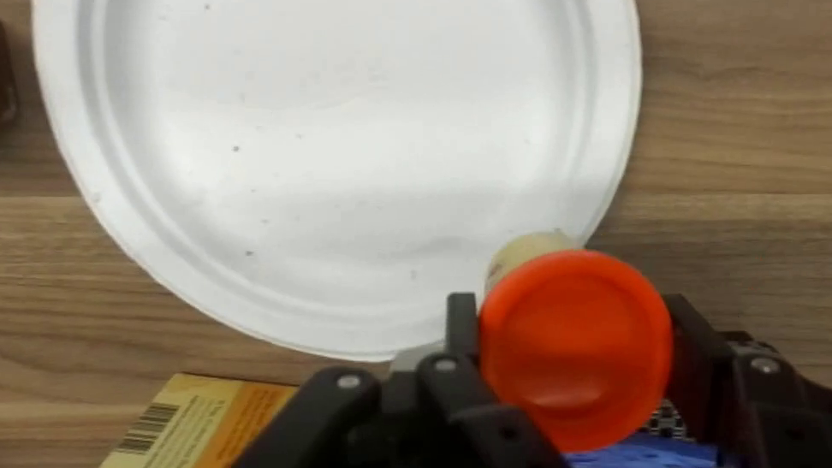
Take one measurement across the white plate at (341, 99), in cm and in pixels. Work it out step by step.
Actual size ≈ 21.4 cm
Edges: (59, 147), (630, 147)
Size in pixels = 630 − 59 = 571 px
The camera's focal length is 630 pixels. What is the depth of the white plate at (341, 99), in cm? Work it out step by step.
Distance = focal length × actual size / size in pixels = 630 × 21.4 / 571 = 23.6 cm
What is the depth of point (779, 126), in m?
0.245
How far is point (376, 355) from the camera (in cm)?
26.9
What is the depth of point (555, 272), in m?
0.147
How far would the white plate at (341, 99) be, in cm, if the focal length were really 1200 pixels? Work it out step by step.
Distance = focal length × actual size / size in pixels = 1200 × 21.4 / 571 = 45.0 cm
